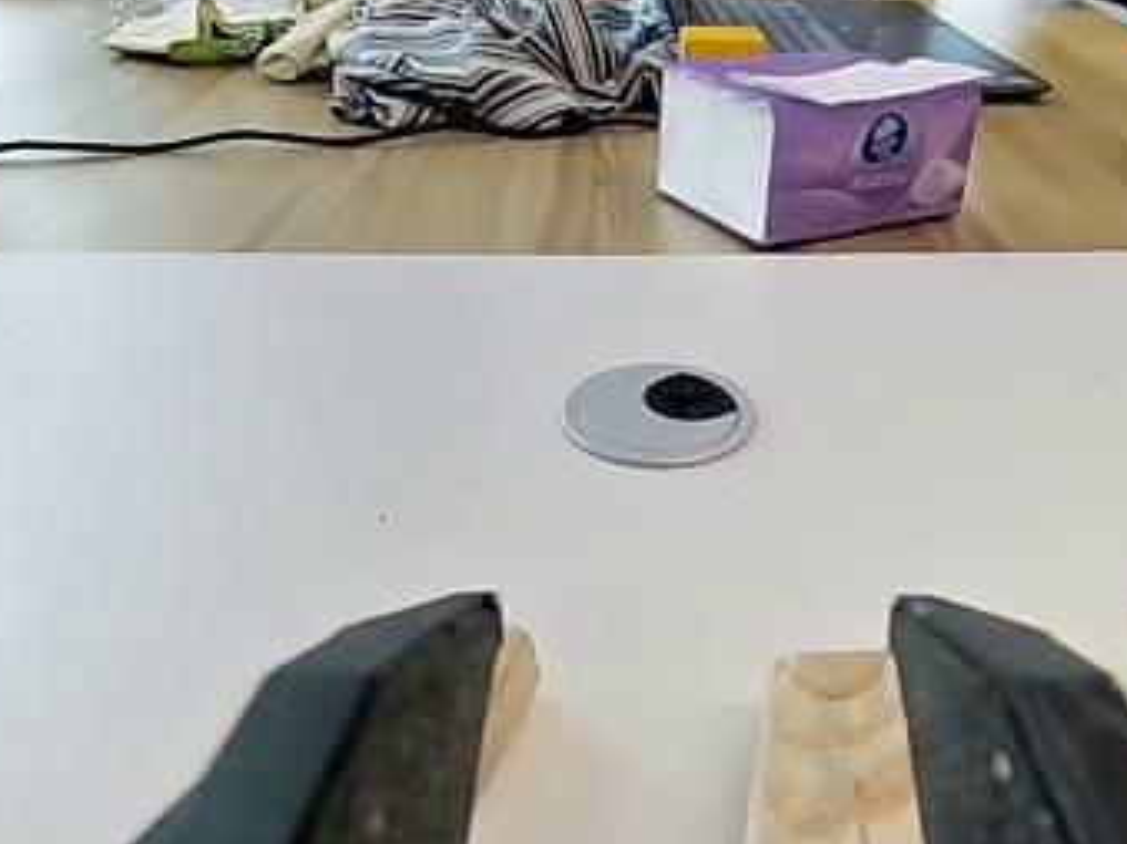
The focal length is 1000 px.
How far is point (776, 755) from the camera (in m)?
0.174
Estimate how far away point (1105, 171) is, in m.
0.569
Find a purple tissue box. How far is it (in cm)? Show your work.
Pixel: (799, 144)
Opposite edges: (659, 149), (972, 149)
Apparent size = 972 − 659 = 313 px
Physical size ≈ 15.2 cm
Depth = focal length × physical size / apparent size = 1000 × 15.2 / 313 = 48.6 cm
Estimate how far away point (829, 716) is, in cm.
18.1
